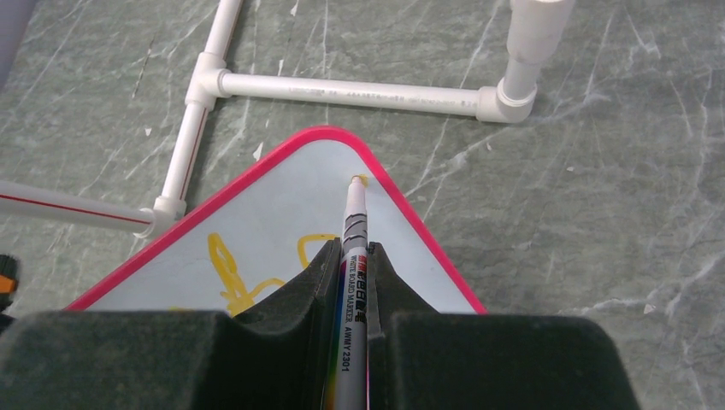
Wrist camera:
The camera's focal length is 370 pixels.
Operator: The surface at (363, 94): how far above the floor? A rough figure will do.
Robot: 25 mm
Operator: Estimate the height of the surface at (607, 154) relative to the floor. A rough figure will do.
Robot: 0 mm
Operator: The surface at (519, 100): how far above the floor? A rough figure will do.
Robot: 51 mm
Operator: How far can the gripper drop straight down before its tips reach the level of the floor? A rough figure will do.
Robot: 224 mm
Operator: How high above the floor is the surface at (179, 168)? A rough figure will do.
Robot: 26 mm
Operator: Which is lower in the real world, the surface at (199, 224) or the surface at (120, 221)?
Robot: the surface at (120, 221)
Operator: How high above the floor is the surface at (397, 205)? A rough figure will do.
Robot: 187 mm
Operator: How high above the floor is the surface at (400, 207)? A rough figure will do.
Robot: 185 mm
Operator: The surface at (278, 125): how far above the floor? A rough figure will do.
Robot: 0 mm
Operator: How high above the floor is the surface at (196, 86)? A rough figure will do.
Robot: 32 mm
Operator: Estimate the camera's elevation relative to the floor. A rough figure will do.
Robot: 367 mm
